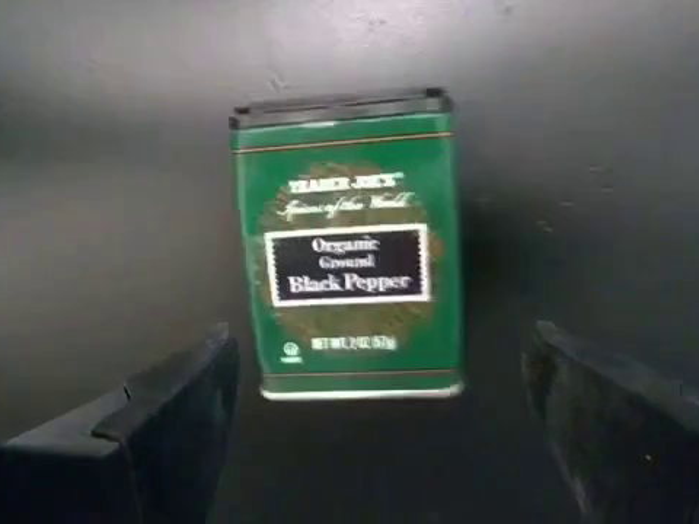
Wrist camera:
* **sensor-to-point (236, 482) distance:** 204 mm
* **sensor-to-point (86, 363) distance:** 197 mm
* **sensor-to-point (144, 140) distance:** 166 mm
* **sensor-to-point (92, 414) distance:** 64 mm
